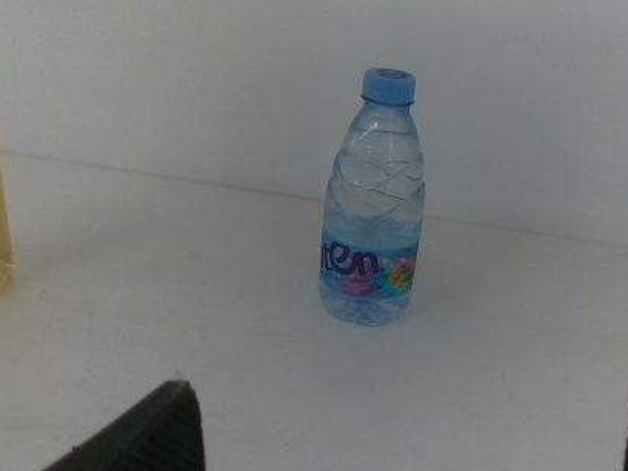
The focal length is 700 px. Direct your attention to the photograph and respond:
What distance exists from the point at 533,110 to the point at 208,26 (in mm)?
287

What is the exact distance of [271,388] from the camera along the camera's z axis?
1.333 ft

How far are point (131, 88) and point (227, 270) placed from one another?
22.5 centimetres

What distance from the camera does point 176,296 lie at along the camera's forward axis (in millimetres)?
487

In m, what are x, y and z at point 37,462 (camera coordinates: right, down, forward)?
(-0.130, 0.107, 0.343)

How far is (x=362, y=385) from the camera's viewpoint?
416mm

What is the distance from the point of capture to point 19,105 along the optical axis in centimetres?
67.8

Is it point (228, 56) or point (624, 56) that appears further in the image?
point (228, 56)

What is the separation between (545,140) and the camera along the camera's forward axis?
59.6 centimetres

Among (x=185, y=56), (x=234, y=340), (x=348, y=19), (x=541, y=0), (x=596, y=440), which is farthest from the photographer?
(x=185, y=56)

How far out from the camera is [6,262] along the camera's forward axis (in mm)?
471

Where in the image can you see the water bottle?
(376,202)

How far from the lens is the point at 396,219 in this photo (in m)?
0.431

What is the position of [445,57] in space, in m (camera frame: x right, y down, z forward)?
(0.111, -0.150, 0.583)

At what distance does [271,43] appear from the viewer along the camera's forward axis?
23.92 inches

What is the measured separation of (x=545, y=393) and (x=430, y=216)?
253 mm

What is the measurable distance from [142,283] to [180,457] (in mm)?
402
